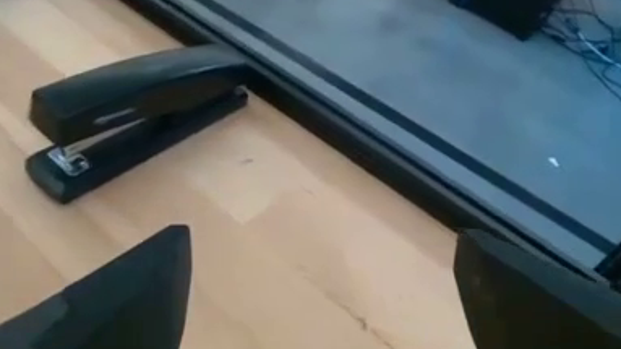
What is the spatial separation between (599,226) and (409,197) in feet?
5.507

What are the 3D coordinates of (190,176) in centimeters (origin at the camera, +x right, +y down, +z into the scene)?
(-7.5, 0.1, 32.3)

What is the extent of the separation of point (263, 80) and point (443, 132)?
163.1 cm

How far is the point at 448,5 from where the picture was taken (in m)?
2.736

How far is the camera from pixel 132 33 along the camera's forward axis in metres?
0.417

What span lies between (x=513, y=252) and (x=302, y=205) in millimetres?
234

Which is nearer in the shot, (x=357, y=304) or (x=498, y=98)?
(x=357, y=304)

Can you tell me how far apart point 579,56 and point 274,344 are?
2.846m

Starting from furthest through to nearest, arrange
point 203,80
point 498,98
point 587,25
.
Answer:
point 587,25 → point 498,98 → point 203,80

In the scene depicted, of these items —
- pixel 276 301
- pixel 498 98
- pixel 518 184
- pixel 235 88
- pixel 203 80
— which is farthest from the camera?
pixel 498 98

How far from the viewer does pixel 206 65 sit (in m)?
0.336

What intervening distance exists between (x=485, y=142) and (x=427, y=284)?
68.76 inches

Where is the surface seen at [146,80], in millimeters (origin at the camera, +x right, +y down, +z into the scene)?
(-96, -55, 299)

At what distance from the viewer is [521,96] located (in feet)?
7.395

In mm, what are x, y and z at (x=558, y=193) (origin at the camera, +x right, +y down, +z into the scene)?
(837, 65, 1840)

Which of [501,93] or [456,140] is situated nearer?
[456,140]

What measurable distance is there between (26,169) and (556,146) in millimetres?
2071

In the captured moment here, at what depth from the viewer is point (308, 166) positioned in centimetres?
35.4

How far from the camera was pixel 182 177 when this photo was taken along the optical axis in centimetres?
32.0

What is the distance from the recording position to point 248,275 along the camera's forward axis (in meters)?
0.282

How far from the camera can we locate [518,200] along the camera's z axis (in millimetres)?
1759

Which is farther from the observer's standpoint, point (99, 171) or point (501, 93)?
point (501, 93)

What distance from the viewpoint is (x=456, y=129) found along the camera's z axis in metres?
1.964
